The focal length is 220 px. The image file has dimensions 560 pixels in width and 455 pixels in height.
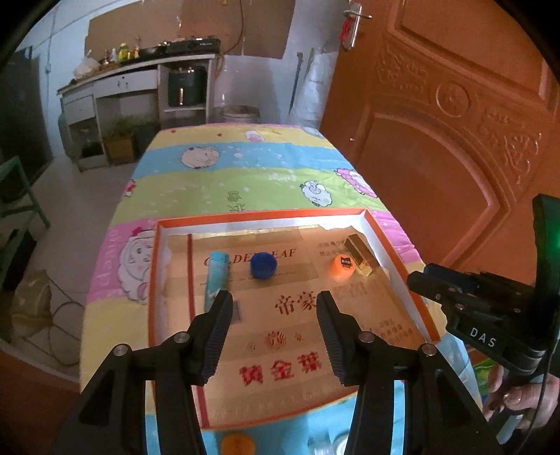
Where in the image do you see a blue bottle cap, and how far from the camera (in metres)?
[263,266], 0.238 metres

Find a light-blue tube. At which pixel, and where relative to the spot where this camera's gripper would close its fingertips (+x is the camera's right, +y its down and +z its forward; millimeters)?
(216, 277), offset (-64, 5, 90)

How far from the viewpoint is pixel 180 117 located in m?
1.20

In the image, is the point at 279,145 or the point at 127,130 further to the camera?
the point at 127,130

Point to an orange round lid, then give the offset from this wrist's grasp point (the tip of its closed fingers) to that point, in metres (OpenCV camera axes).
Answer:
(343,267), offset (0.082, -0.001, 0.124)

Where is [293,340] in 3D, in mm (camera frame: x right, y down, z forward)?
(17, 100, 197)

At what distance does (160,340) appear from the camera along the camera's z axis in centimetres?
16.8

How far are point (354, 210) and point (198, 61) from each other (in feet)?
4.69

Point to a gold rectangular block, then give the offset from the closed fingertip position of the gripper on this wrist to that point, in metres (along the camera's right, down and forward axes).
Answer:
(361,254), offset (0.111, -0.015, 0.138)

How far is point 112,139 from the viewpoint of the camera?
1091mm

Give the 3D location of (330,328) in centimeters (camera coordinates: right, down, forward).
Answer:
(2.4, 4.0, 8.9)

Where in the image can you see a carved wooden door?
(455, 140)

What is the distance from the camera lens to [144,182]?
339mm

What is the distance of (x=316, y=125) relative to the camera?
117.6 cm

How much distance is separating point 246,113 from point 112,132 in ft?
3.44

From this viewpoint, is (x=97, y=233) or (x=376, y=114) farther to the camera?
(x=97, y=233)

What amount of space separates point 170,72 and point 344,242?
4.984 feet

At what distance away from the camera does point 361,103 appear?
53.4 cm

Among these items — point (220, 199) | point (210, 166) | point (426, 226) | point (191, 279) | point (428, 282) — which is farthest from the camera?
point (426, 226)

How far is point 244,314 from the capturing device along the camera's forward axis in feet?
0.69

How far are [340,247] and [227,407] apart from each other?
24.1 centimetres

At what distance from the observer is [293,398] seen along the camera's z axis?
5.91 inches
